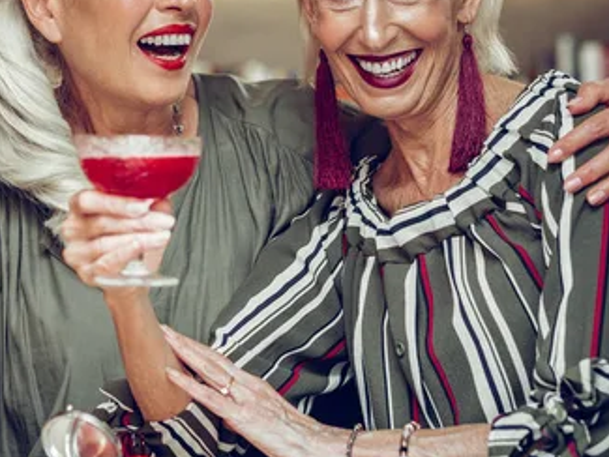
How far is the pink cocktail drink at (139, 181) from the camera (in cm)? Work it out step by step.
Endpoints: (81, 163), (198, 162)
True size ~ 12.9 cm
Size in the image = sqrt((198 - 81)**2 + (163 - 162)**2) = 117 px
Focal length ~ 1640 px
Distance = focal length * true size / size in the image = 1640 * 12.9 / 117 = 180.8 cm
